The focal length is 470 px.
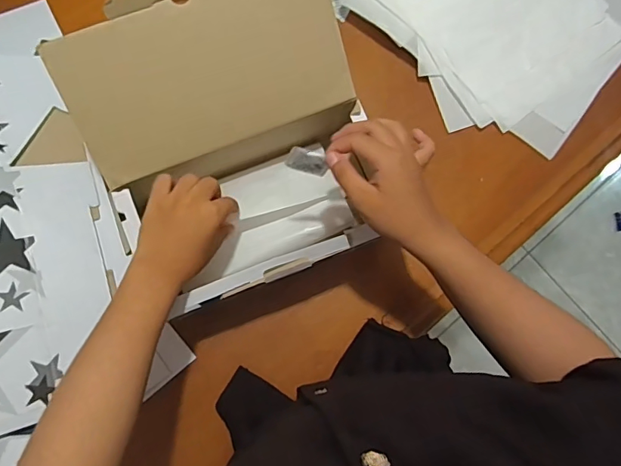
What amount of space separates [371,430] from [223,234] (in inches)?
11.06

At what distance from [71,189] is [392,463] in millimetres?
454

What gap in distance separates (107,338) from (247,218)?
214 millimetres

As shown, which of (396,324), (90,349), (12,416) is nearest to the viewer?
(90,349)

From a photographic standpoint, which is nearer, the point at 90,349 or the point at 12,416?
the point at 90,349

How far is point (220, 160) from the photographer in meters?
0.52

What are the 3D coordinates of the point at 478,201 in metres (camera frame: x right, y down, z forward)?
(0.210, -0.039, 0.597)

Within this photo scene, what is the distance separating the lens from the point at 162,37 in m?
0.44

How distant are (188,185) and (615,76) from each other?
56.2cm

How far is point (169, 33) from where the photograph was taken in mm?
437

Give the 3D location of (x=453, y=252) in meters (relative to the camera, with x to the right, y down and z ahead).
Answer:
(0.119, 0.016, 0.398)

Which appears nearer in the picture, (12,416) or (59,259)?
(12,416)

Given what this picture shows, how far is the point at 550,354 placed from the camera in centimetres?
38.1

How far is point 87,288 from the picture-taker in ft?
1.67

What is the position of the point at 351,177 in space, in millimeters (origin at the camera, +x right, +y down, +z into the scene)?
(34, -48, 405)

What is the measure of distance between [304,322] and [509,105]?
37.3 cm

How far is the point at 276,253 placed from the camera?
52.4 centimetres

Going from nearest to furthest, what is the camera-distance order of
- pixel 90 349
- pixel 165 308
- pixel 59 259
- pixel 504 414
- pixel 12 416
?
1. pixel 504 414
2. pixel 90 349
3. pixel 165 308
4. pixel 12 416
5. pixel 59 259

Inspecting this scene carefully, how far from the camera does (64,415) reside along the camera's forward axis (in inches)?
12.69

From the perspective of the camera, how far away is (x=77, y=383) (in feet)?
1.11

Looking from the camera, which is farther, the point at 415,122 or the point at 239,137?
the point at 415,122

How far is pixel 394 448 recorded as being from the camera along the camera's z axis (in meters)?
0.26

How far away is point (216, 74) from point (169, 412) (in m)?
0.39
